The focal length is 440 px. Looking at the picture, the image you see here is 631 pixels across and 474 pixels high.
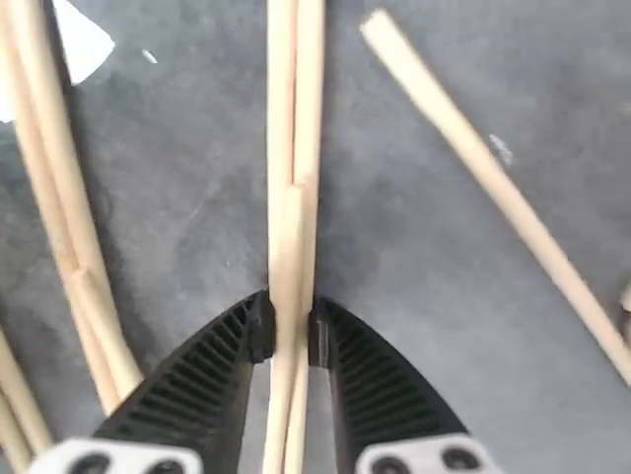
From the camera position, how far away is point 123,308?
131mm

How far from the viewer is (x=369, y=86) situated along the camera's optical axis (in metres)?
0.103

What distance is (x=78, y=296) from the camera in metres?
0.122

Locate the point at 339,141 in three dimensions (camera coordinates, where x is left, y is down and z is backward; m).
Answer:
(-0.003, -0.024, -0.109)

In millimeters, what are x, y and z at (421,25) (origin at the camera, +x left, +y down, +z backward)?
(-21, -46, -98)

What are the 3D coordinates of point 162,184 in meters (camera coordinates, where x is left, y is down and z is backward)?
(0.042, -0.014, -0.115)

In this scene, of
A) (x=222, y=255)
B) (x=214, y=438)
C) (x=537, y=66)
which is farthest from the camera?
(x=222, y=255)

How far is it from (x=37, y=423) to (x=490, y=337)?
0.147 meters

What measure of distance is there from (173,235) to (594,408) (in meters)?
0.147

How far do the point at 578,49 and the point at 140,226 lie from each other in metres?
0.115

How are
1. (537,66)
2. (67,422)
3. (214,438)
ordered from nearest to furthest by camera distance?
(214,438) → (537,66) → (67,422)

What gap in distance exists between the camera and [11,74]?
9.8 cm

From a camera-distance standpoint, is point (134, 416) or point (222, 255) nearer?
point (134, 416)

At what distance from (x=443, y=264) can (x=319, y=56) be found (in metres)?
0.064

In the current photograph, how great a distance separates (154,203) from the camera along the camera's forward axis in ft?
0.385

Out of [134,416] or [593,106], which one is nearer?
[134,416]

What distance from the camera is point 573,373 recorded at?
0.469ft

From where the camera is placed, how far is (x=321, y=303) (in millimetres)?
124

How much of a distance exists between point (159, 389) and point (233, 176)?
53mm

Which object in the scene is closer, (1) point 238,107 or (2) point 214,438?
(2) point 214,438

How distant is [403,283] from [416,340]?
2.1 cm

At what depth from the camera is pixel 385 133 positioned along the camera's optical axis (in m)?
0.108

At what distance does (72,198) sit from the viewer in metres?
0.113
